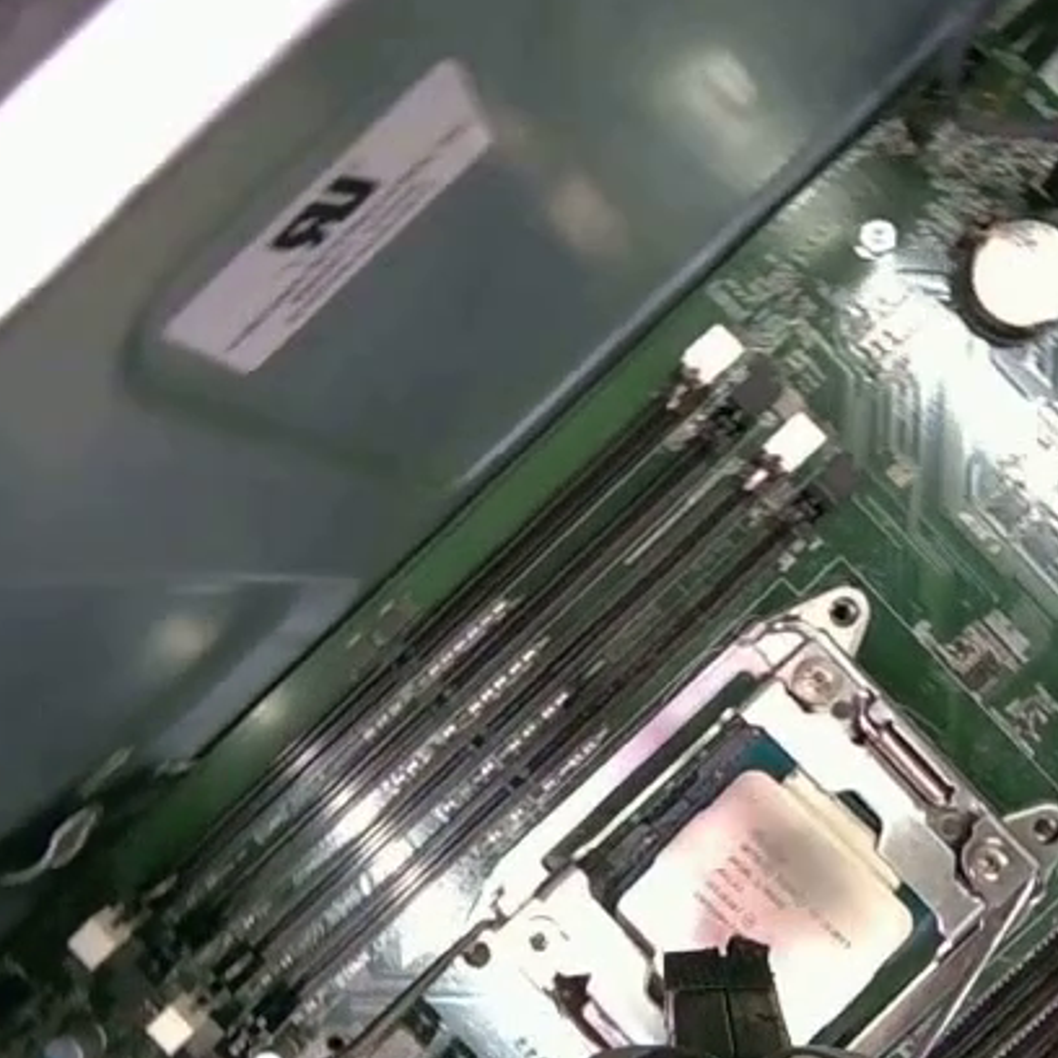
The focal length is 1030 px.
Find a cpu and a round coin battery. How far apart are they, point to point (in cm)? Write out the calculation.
Cpu: at (784, 890), depth ≈ 18.5 cm
Round coin battery: at (1028, 270), depth ≈ 18.6 cm
Difference in the image plane ≈ 12.0 cm
Depth difference = 18.6 - 18.5 = 0.1 cm
Distance = √(difference in the image plane² + depth difference²) = √(12.0² + 0.1²) = 12.0 cm
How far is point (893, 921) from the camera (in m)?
0.185
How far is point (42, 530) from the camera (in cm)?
8.7
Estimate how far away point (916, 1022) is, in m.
0.191
